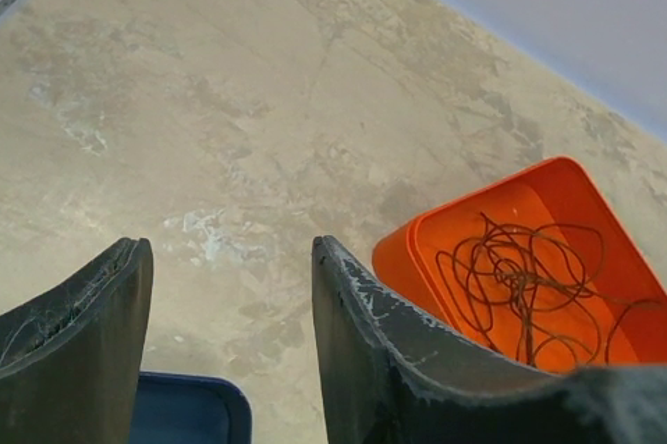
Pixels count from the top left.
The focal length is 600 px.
how much left or right till im lined up with the dark blue tray at x=192, y=414
Give it in centimeters.
Left: 3.4 centimetres.
how much left or right till im lined up with the orange tray at x=549, y=195
Give it in centimeters.
Right: 25.7 centimetres.
Forward distance along the gripper's pointing direction, fingertips to the orange tray at x=549, y=195 (centimeters)?
Approximately 23.5 centimetres.
How far ahead of the fingertips, in the direction they point, is the dark blue tray at x=192, y=414 (centimeters)?
Approximately 4.7 centimetres.
